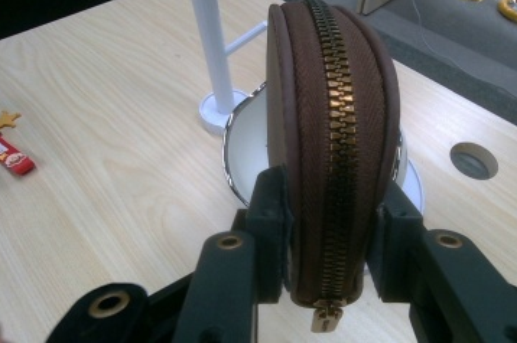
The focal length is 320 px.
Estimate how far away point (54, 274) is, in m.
0.248
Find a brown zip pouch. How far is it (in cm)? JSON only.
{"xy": [332, 78], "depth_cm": 7.2}
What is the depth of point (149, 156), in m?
0.317
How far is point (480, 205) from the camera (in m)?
0.298
